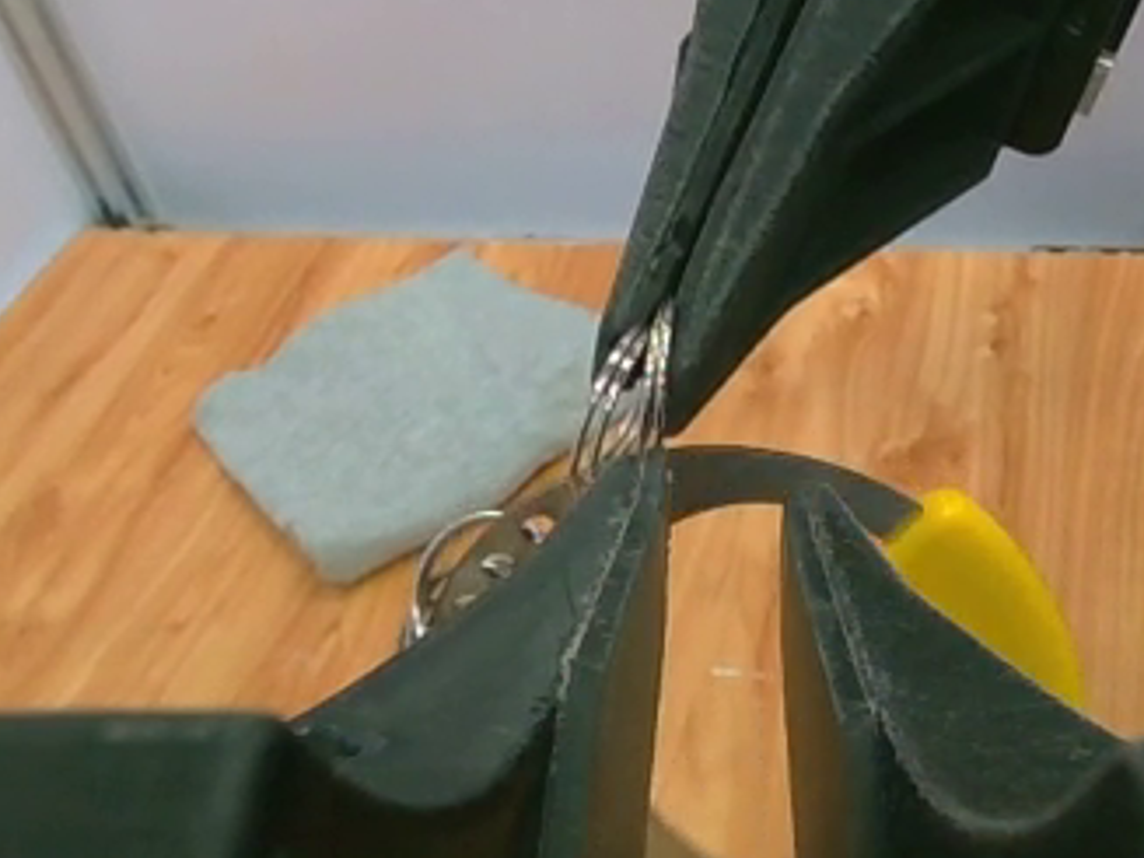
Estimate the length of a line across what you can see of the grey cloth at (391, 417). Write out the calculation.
Real span: about 19.4 cm
Endpoints: (250, 496), (587, 310)
Apparent span = sqrt((587 - 250)^2 + (496 - 310)^2) = 385 px
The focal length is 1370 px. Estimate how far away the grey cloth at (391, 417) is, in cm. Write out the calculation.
Distance = focal length * real span / apparent span = 1370 * 19.4 / 385 = 69.0 cm
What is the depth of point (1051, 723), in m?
0.080
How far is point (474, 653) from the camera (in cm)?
9.1
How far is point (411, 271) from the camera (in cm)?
82.9
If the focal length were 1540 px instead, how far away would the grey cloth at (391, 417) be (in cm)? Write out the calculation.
Distance = focal length * real span / apparent span = 1540 * 19.4 / 385 = 77.6 cm
